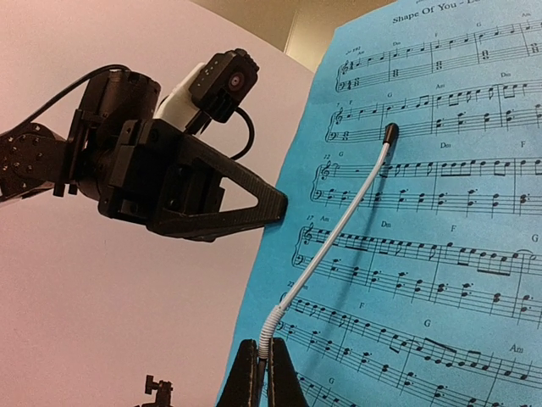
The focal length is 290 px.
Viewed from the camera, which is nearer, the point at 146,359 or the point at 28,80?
the point at 28,80

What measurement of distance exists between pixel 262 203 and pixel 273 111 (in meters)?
0.54

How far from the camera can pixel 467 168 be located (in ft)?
0.31

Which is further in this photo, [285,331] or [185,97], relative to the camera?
[185,97]

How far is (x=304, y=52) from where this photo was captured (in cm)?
101.7

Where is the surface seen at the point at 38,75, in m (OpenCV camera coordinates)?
(-0.398, -0.226, 0.368)

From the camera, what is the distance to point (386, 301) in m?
0.10

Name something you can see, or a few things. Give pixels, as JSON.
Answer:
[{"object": "white wire page holder", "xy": [329, 241]}]

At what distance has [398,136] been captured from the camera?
0.418 ft

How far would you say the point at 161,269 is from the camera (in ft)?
1.77

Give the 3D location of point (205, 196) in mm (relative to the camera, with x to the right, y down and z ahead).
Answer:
(-40, -5, 193)

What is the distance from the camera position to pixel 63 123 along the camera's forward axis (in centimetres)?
41.0

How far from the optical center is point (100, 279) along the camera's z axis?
0.47 meters

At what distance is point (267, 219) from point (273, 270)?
0.096 ft

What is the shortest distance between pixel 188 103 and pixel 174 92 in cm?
1.5

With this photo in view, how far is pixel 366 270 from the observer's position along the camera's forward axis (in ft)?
0.38

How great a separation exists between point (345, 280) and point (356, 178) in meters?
0.05

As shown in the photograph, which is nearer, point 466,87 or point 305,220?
point 466,87
